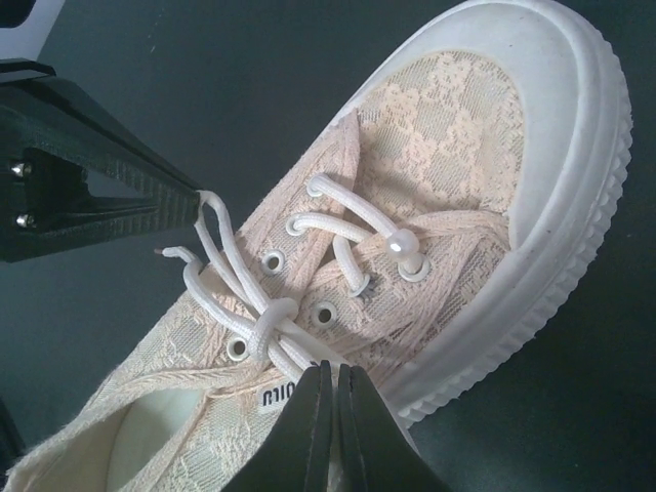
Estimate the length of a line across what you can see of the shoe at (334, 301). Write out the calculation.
Actual span ≈ 9.3 cm
Opposite edges: (261, 203), (421, 418)
Span in pixels = √((421 − 261)² + (418 − 203)²) = 268 px
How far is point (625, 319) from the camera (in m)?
0.123
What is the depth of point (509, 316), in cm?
11.4
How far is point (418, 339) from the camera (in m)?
0.112
